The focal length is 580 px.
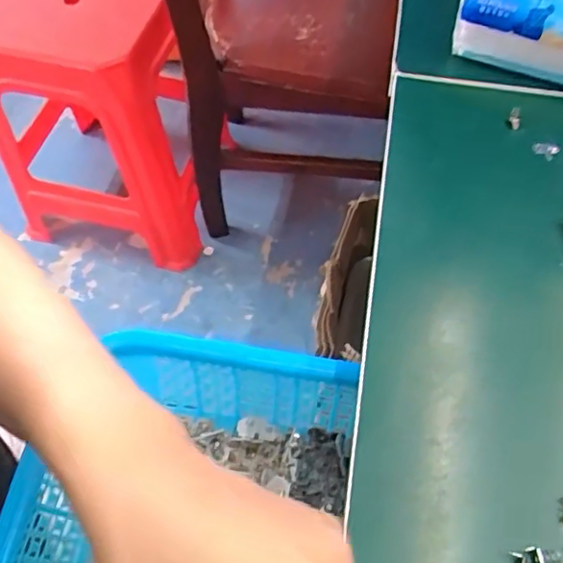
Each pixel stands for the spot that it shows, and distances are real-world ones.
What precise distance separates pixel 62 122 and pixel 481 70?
3.910 feet

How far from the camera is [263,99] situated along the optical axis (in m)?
0.858

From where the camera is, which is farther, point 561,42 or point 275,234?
point 275,234

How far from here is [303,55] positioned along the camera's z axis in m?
0.815

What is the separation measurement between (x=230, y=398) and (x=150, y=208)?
729mm

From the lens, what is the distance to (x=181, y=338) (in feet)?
1.139

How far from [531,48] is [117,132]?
68.3cm

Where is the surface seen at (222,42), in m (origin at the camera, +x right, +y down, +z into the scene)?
(-0.087, -0.355, 0.872)

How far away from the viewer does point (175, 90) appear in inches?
47.80

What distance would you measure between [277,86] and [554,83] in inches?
20.01

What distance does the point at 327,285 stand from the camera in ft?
2.327

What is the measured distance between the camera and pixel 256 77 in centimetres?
82.7

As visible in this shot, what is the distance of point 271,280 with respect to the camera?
3.788 feet

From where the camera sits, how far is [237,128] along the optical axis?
1347 mm

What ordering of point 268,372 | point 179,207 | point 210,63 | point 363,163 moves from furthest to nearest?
1. point 179,207
2. point 363,163
3. point 210,63
4. point 268,372

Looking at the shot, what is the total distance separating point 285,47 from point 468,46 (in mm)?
493

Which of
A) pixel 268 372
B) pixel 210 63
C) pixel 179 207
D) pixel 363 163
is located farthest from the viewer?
pixel 179 207

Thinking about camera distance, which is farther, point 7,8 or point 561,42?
point 7,8

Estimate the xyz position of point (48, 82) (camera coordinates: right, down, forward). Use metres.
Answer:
(-0.337, -0.290, 0.872)

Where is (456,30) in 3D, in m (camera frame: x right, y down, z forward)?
(0.116, -0.166, 0.375)

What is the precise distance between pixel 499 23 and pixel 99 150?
1.147 meters

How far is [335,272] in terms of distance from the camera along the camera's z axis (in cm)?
72.6

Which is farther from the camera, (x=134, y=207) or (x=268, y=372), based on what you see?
(x=134, y=207)
